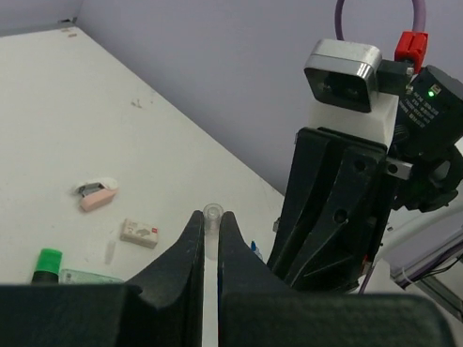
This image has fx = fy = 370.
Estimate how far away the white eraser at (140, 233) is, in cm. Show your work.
Real size ≈ 5.3 cm
Endpoints: (122, 229), (157, 238)
Apparent size = sqrt((157 - 122)^2 + (238 - 229)^2) = 36 px
Depth = focal length * real size / apparent size = 370 * 5.3 / 36 = 54.5 cm
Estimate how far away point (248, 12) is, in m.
0.776
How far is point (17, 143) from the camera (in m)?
0.552
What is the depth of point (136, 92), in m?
0.827
